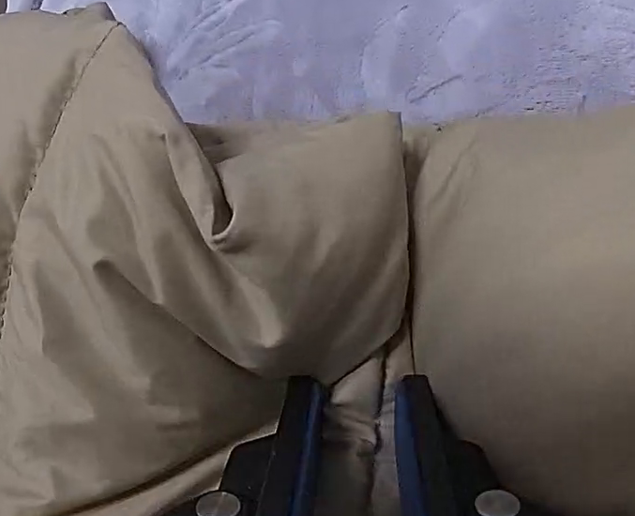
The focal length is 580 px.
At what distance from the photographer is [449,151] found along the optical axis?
13.6cm

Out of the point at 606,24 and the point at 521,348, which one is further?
the point at 606,24

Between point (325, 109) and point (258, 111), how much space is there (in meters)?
0.029

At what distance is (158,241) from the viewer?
4.24 inches

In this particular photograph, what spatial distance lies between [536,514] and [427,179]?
8.6cm

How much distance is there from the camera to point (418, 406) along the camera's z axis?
0.102 m

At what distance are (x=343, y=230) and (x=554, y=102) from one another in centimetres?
8.0

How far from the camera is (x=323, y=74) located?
0.640 feet

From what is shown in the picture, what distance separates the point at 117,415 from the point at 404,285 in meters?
0.068

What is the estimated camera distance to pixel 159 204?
0.362 ft

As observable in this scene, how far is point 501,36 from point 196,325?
0.128 meters

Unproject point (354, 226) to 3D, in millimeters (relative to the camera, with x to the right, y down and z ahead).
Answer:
(8, -7, 121)

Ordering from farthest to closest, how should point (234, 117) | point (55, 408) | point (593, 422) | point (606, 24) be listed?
point (234, 117) > point (606, 24) > point (55, 408) > point (593, 422)

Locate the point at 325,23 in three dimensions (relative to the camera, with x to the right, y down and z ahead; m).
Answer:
(0.002, -0.087, 0.202)

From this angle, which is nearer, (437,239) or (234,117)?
(437,239)

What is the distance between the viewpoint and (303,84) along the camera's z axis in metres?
0.198

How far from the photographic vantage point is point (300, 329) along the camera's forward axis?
0.116m

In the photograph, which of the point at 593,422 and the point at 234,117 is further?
the point at 234,117

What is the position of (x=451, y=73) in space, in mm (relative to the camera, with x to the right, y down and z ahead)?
(41, -58, 170)

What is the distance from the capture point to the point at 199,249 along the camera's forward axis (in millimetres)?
109

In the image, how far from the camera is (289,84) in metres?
0.201

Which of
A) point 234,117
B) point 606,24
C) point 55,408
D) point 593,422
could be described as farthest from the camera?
point 234,117

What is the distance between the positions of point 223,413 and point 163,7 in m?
0.215
